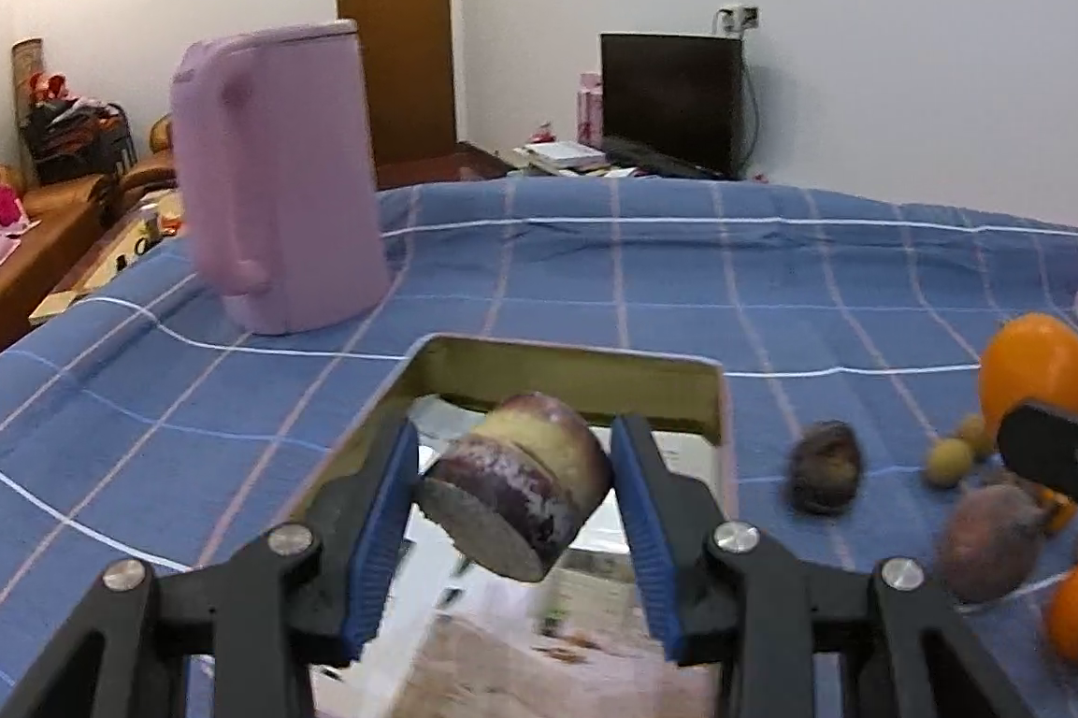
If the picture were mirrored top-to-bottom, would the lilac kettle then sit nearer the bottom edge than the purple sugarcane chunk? yes
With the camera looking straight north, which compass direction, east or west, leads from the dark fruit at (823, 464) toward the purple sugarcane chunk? west
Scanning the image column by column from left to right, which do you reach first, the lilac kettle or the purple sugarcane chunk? the lilac kettle
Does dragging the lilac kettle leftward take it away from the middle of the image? yes
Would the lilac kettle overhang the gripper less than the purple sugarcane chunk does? no
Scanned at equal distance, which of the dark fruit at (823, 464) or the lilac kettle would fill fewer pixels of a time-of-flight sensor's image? the dark fruit
